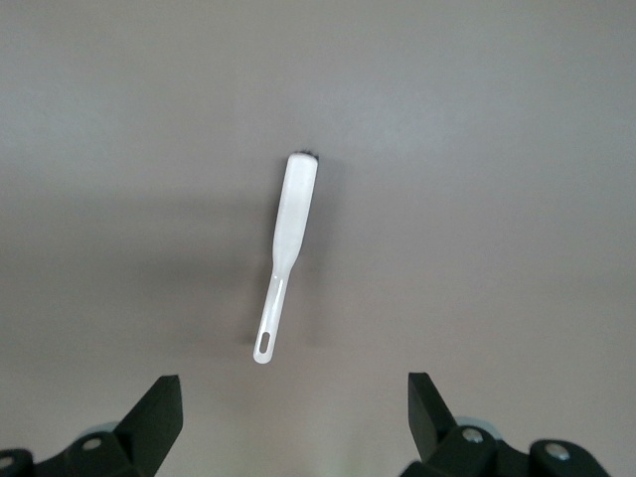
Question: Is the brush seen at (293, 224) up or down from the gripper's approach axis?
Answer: up

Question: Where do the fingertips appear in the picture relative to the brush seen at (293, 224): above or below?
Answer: below

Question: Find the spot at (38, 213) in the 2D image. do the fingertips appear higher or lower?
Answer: lower

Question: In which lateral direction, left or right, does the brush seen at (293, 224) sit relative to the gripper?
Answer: left

